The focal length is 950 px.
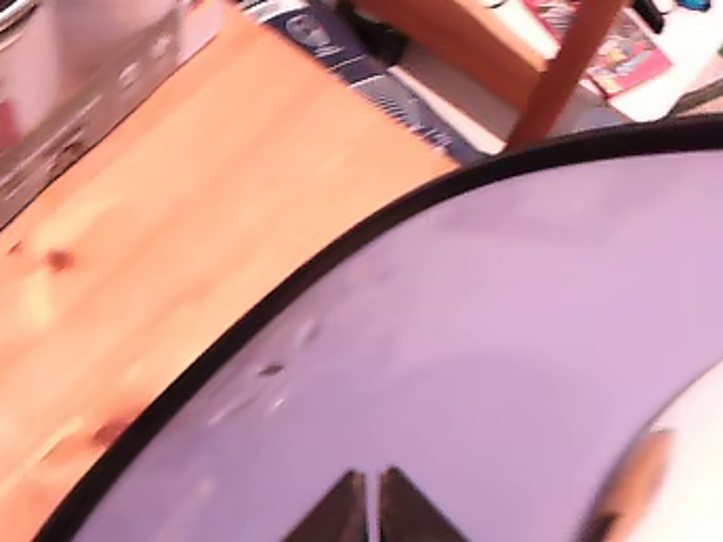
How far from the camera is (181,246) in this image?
52.9 centimetres

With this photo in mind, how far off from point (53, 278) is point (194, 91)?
5.94 inches

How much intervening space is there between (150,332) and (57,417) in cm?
6.4

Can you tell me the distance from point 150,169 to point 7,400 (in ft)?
0.513

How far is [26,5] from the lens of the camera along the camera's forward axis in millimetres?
422

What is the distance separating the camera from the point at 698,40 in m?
1.153

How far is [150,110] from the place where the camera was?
0.568 metres

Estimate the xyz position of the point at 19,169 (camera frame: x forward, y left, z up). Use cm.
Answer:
(49.3, 17.8, 5.3)

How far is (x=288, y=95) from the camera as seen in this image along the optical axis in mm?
594

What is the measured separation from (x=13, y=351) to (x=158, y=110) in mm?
173

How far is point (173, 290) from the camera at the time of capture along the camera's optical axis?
51.5 centimetres

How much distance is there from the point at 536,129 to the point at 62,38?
44.7 cm

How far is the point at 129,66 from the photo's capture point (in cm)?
52.6

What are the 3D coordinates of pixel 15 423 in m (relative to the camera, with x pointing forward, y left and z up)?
(0.464, 0.170, -0.075)

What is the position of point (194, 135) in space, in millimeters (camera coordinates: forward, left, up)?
(565, 100, 81)

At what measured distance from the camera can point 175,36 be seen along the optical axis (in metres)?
0.553

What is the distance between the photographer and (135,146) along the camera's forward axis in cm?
55.4
